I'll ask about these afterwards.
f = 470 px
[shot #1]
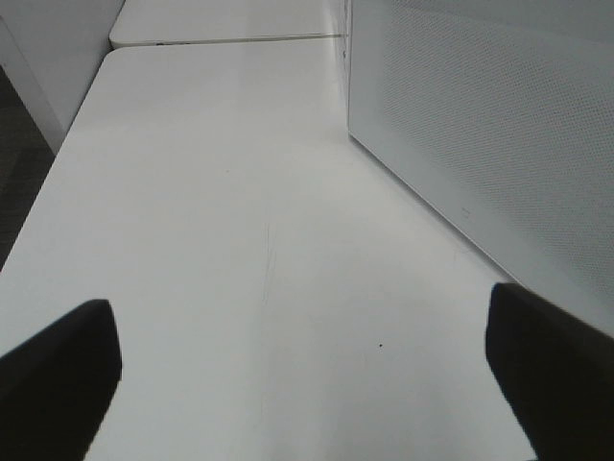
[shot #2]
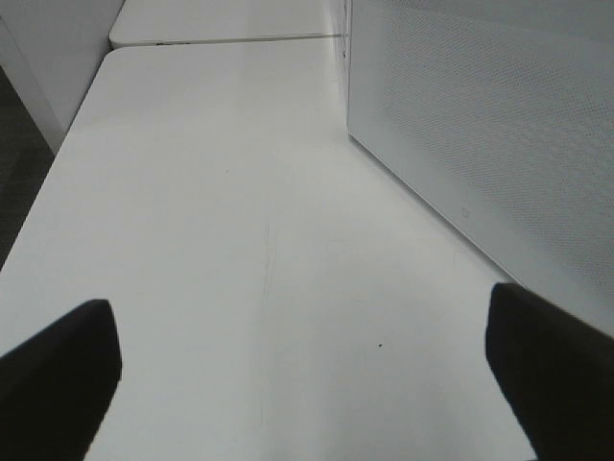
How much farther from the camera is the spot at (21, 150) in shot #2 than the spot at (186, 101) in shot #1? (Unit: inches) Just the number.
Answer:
43.4
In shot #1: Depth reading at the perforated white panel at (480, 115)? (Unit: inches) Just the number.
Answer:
14.0
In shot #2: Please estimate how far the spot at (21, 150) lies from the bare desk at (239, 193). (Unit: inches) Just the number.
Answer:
61.3
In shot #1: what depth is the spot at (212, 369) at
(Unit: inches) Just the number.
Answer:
14.7
